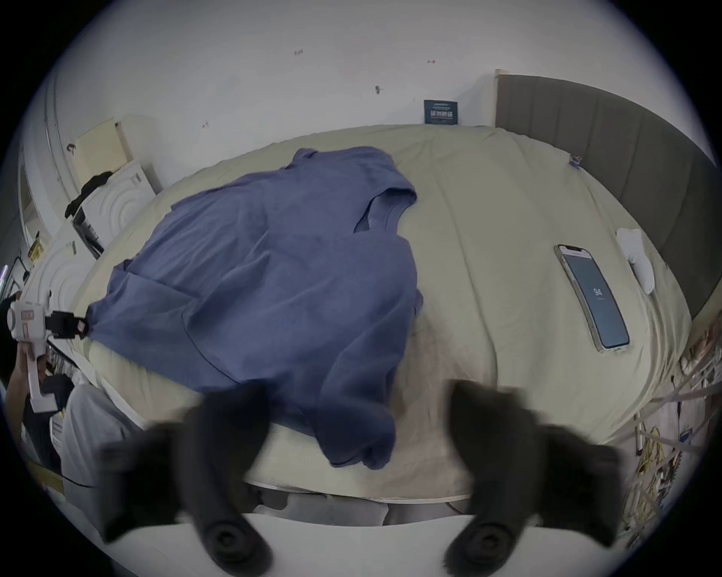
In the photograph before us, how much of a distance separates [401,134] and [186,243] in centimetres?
64.7

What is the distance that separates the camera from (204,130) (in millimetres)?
789

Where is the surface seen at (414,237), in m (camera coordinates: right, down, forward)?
(0.058, -0.056, 0.225)

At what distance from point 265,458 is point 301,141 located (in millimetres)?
925

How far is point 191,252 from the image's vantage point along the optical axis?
265 millimetres

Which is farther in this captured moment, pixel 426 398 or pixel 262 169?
pixel 262 169

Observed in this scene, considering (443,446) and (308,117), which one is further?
(308,117)

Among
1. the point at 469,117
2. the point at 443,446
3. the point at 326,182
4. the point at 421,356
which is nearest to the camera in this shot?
the point at 443,446

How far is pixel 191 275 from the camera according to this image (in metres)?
0.226

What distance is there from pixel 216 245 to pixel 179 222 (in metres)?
0.225

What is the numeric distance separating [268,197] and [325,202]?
12.5cm

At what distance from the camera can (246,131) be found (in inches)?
33.31

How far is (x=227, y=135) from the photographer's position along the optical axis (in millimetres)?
841

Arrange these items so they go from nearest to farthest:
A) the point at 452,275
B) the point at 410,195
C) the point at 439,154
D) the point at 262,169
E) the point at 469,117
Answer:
the point at 452,275 → the point at 410,195 → the point at 439,154 → the point at 262,169 → the point at 469,117

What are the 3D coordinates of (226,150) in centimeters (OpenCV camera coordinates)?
(-78.8, -80.6, 91.2)

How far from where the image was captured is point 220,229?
0.289m

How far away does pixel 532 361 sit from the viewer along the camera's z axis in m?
0.125

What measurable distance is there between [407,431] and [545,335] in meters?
0.139

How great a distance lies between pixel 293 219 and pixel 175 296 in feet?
0.744

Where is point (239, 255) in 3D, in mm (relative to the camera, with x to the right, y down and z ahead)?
(-154, -42, 240)

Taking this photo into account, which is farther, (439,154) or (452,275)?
(439,154)

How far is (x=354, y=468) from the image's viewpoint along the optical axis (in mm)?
103

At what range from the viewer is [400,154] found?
402 mm
